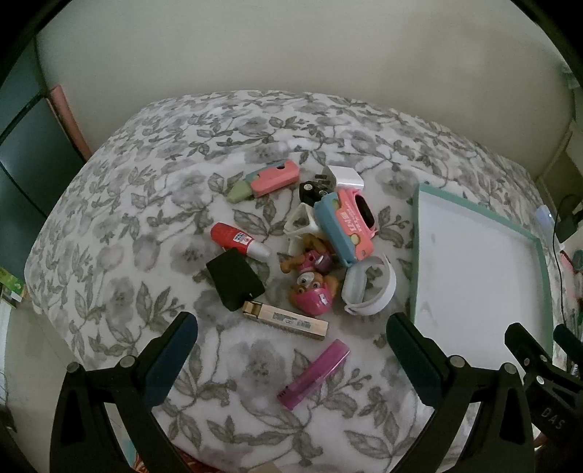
### I need to know if the spot at pixel (258,152) is closer than 50 cm to the camera.
Yes

### So how far away from us is the spot at pixel (151,321) in this picture? Reply in plain English.
Around 21.4 cm.

### camera to the spot at pixel (462,293) distance pls
Reply in plain English.
I'd estimate 21.0 cm.

